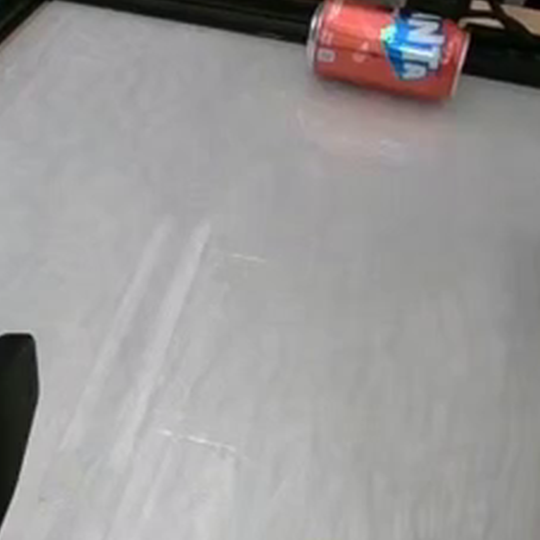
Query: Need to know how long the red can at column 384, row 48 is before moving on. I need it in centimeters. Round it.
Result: approximately 12 cm
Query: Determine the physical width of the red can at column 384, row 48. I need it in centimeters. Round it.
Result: approximately 6 cm
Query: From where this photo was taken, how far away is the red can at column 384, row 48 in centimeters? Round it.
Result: approximately 60 cm
